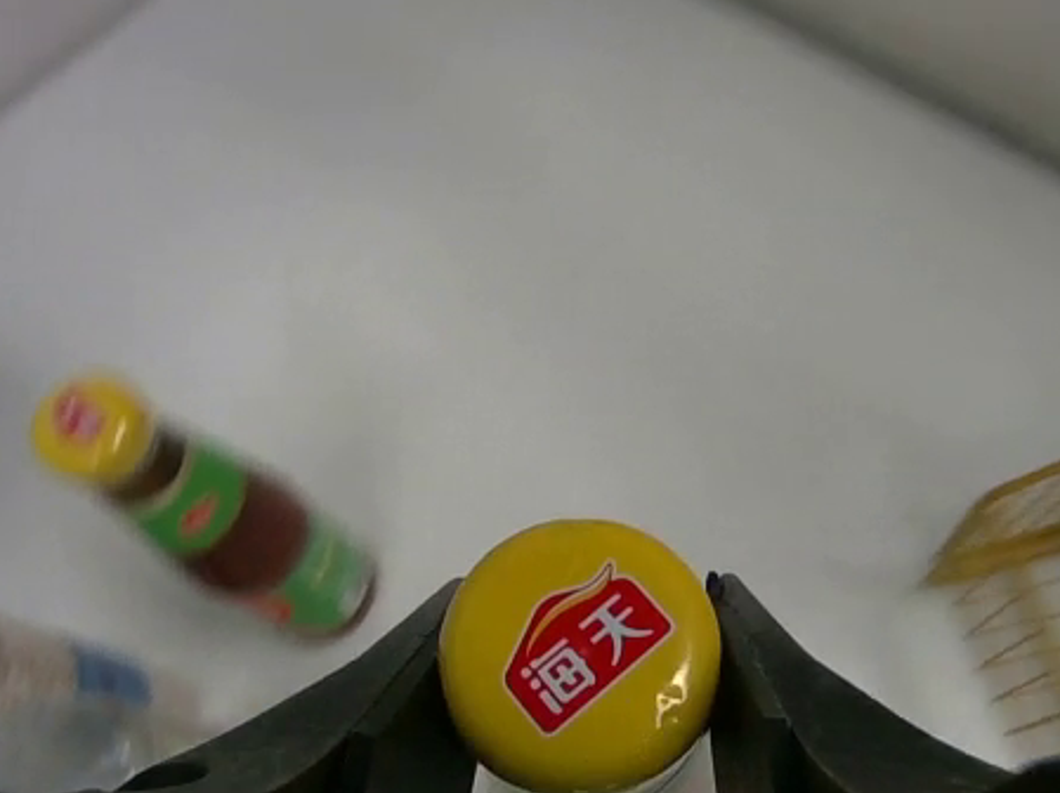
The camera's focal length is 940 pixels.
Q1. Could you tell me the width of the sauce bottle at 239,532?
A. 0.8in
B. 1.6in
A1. B. 1.6in

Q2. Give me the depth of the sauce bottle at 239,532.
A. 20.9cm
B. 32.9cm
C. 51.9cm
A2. B. 32.9cm

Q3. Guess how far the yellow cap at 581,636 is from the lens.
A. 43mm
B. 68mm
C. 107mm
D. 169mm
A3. C. 107mm

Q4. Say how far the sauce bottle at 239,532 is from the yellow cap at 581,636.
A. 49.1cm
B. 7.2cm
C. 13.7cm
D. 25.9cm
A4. D. 25.9cm

